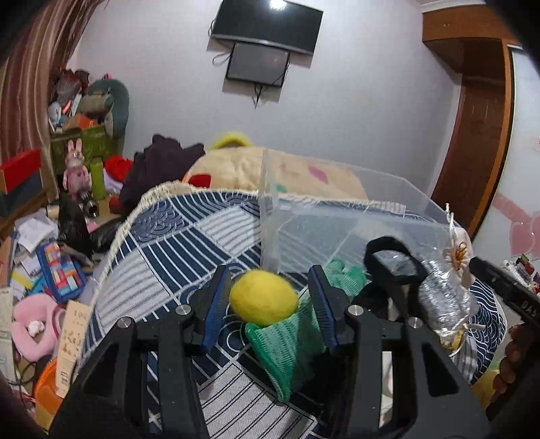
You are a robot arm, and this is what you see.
Find the green knitted cloth and give the pixel. Answer "N/A" if you can't see it.
=> column 285, row 344
How do the surface at column 396, row 149 and the yellow felt ball compare, which is closer to the camera? Answer "N/A" if you can't see it.
=> The yellow felt ball
